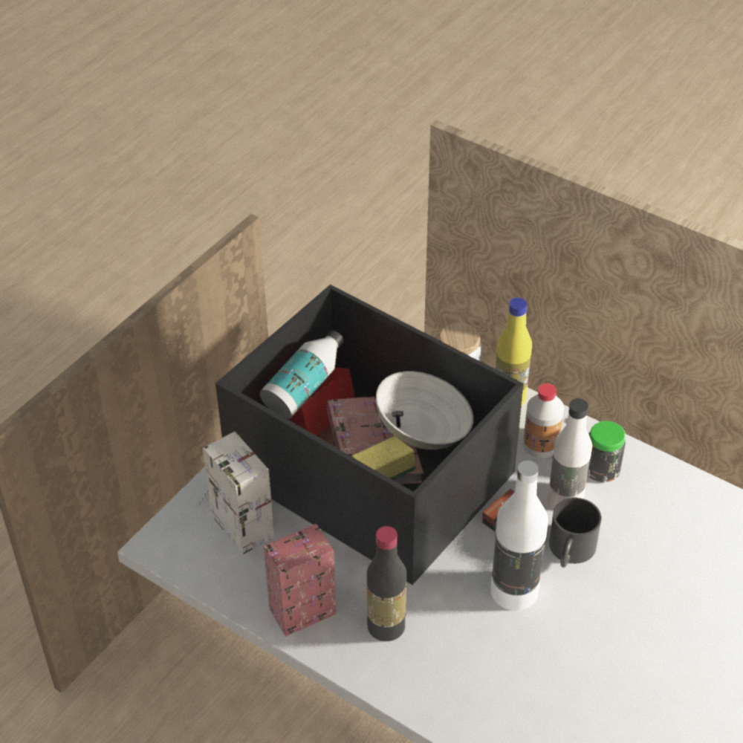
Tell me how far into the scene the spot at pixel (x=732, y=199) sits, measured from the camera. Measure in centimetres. 403
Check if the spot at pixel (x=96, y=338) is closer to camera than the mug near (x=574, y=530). No
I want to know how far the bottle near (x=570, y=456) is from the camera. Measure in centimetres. 229
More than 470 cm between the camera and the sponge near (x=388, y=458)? No
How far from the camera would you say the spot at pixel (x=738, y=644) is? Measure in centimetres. 221
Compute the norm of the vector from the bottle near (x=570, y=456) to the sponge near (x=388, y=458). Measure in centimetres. 30
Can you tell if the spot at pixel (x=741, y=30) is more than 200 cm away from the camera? Yes
